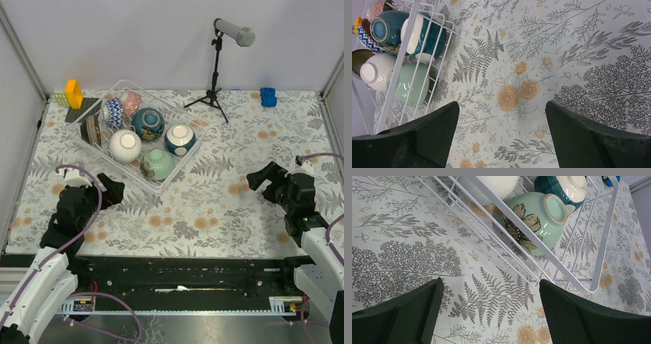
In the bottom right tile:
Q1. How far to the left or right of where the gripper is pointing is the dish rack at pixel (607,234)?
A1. right: 188 mm

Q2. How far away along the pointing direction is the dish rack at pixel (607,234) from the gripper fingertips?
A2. 121 mm

